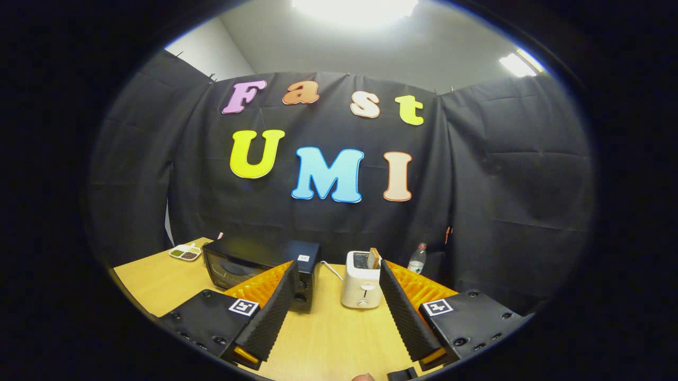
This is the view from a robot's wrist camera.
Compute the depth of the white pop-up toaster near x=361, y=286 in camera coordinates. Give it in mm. 395
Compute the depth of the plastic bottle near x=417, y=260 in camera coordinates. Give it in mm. 534
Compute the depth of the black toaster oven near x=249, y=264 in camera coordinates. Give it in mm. 345
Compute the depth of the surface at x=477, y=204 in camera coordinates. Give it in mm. 623
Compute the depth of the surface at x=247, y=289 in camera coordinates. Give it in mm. 82
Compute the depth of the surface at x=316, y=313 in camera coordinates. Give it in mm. 369
